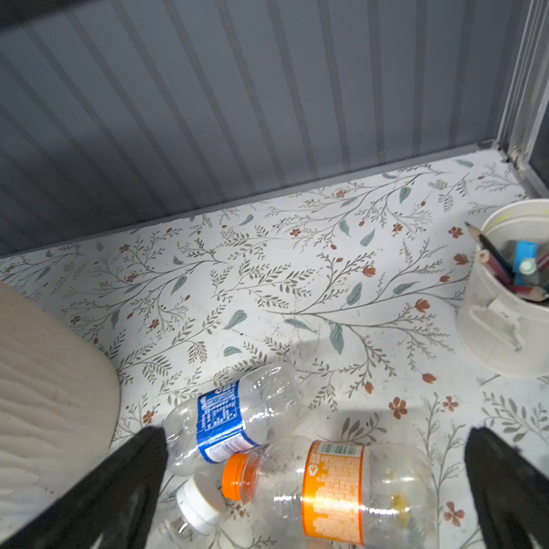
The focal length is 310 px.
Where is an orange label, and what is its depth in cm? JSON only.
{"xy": [334, 464], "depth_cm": 21.7}
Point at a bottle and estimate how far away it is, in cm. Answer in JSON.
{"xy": [346, 492], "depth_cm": 20.6}
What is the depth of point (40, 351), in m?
0.272
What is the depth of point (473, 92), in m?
0.436
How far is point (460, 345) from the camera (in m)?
0.302
